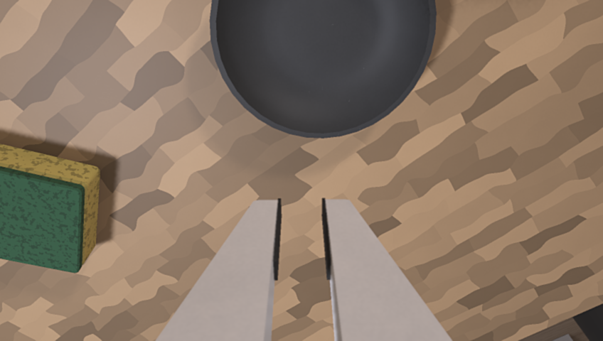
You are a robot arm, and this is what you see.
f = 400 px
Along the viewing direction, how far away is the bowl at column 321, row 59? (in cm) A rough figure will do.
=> 22 centimetres
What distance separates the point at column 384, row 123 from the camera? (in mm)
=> 240 millimetres
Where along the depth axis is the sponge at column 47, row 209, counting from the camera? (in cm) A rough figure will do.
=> 23 centimetres
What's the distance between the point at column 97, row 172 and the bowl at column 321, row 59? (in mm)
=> 154 millimetres
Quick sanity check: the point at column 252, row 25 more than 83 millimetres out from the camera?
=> yes
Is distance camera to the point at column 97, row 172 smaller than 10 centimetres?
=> no
